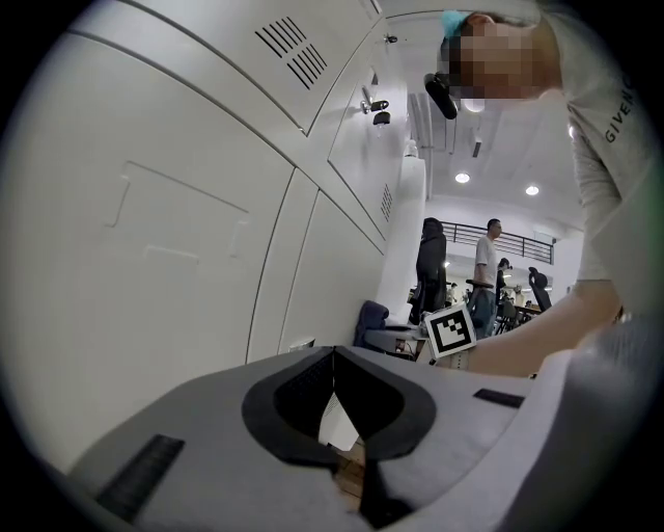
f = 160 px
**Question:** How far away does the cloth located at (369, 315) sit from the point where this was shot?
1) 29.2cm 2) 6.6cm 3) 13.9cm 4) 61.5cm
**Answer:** 1

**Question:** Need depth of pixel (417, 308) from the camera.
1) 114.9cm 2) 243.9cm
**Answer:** 1

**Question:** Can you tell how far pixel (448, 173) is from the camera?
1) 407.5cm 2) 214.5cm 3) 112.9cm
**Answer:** 1

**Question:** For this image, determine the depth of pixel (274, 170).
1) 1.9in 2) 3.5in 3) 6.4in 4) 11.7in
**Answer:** 2

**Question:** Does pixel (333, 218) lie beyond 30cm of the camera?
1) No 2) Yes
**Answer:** 1

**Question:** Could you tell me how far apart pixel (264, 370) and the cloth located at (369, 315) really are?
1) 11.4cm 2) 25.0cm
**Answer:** 2

